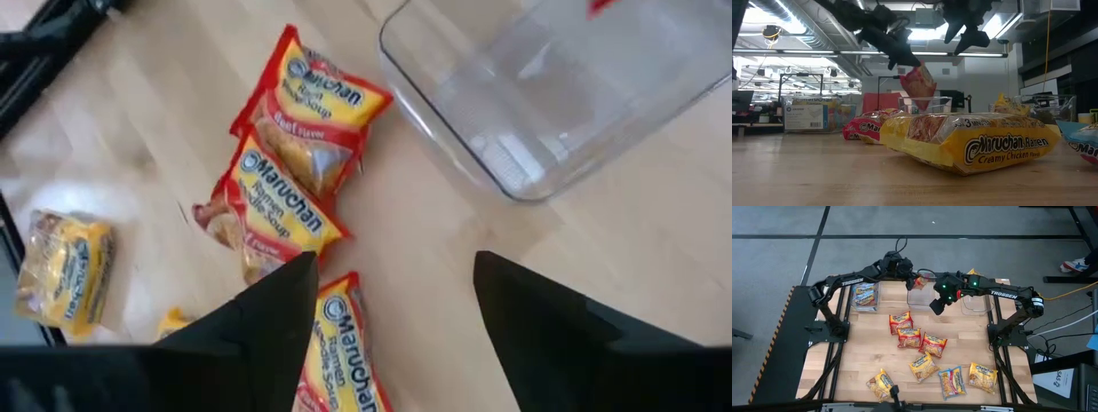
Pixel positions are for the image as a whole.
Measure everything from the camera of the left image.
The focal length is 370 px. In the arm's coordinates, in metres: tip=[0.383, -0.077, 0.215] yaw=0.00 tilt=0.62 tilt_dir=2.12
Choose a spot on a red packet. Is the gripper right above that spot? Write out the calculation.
Red packet: pixel (305, 97)
Going straight down, the gripper lands at: (467, 265)
Gap right in the picture ≈ -0.127 m
Gap up in the picture ≈ 0.144 m
Picture right, in the arm's axes = (cos(yaw), sin(yaw)) = (cos(0.00), sin(0.00)) = (1.000, 0.000)
Picture up, in the arm's axes = (-sin(yaw), cos(yaw)) = (0.000, 1.000)
Move = gap right * picture right + gap up * picture up = -0.127 * (1.000, 0.000) + 0.144 * (0.000, 1.000) = (-0.127, 0.144) m
New position = tip + move = (0.383, -0.077) + (-0.127, 0.144) = (0.256, 0.067) m
Distance to move = sqrt((-0.127)^2 + 0.144^2) = 0.192 m
Lined up (within 0.02 m)? 0.192 >= 0.02, so no
